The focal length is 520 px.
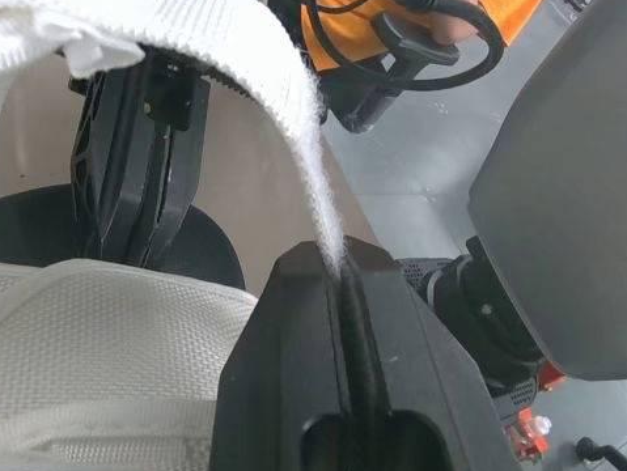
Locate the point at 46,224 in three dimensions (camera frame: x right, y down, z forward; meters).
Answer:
(-0.078, -0.003, 0.145)

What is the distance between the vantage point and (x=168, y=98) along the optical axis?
145mm

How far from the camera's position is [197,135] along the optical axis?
15.1 centimetres

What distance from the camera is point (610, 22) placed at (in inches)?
9.82

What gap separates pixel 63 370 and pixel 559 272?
0.263 m

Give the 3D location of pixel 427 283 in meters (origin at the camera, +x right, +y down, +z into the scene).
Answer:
(0.082, 0.035, 0.380)

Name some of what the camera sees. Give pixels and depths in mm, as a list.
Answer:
- white strap (202, 25): 65 mm

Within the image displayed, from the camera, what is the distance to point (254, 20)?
0.072 metres

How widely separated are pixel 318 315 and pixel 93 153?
9.4cm

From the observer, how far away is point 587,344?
0.285 metres

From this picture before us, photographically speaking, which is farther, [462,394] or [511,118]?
[511,118]

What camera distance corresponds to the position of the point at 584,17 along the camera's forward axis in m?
0.270

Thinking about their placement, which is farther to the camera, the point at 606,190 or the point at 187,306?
the point at 606,190

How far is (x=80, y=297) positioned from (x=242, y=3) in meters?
0.076

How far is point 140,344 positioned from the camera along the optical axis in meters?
0.112

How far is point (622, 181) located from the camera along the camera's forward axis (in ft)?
0.819

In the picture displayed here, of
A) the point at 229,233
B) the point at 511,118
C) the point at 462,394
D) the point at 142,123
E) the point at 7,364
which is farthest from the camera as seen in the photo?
the point at 511,118
